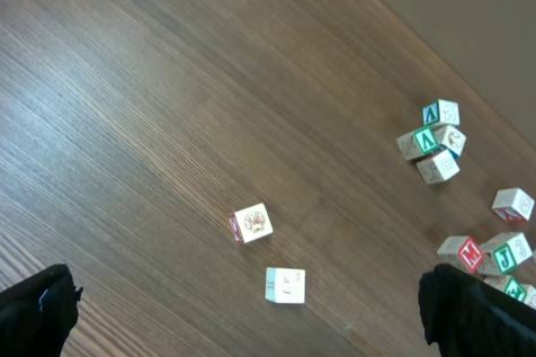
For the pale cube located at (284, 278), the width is 3.6 centimeters.
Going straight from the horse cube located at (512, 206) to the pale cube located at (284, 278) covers 31.6 centimeters.
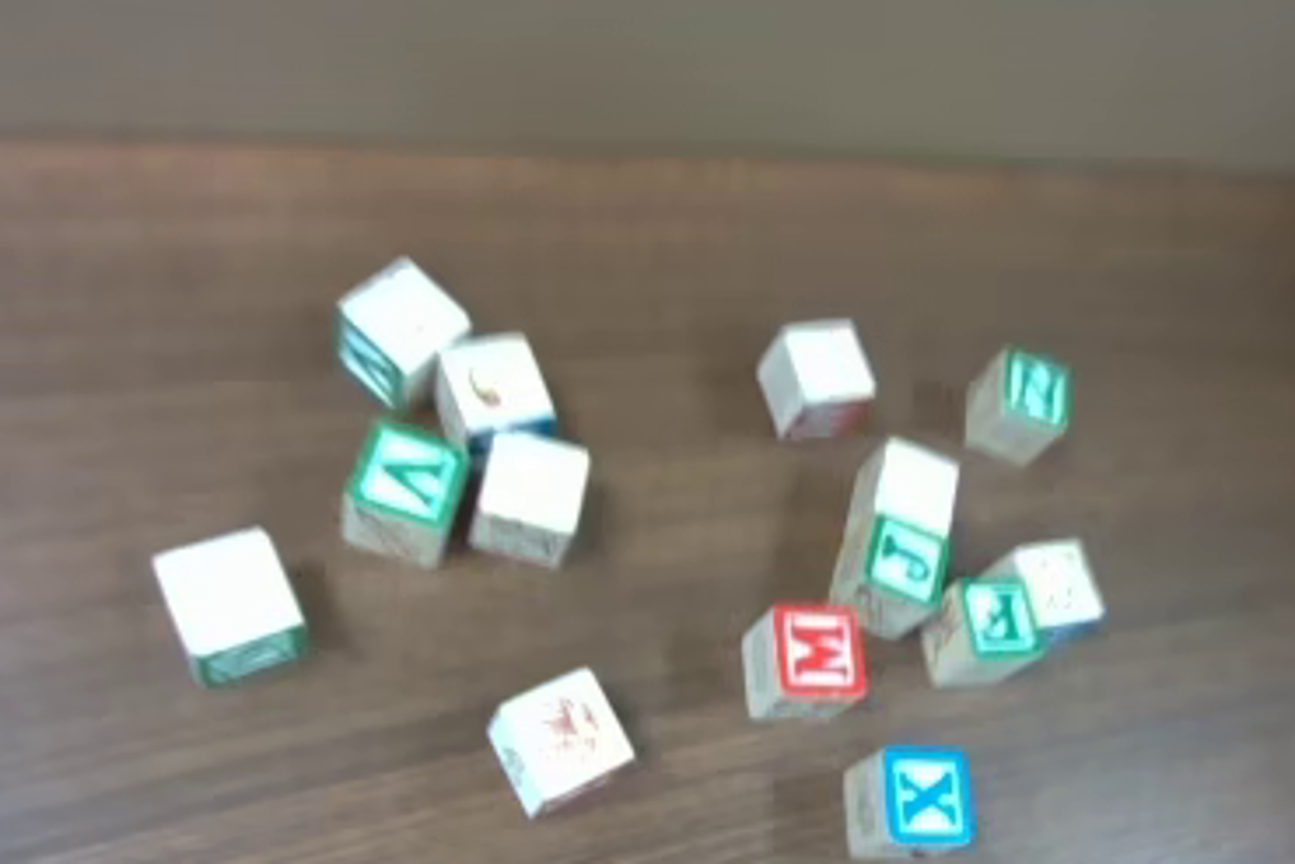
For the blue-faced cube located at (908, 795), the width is 4.1 centimeters.
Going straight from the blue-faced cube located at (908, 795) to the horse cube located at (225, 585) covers 21.0 centimeters.
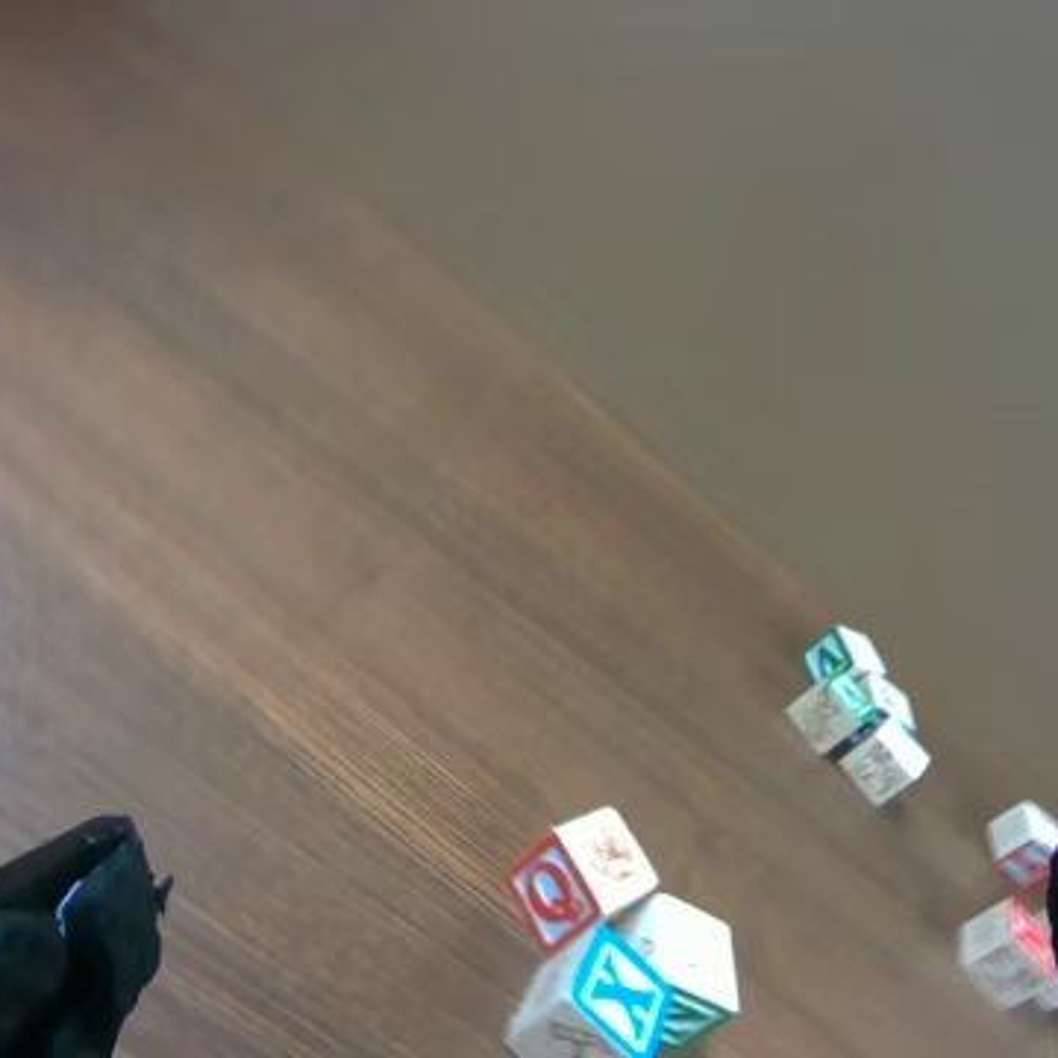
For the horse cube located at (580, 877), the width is 4.0 centimeters.
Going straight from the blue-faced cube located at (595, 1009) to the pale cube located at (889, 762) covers 27.5 centimeters.
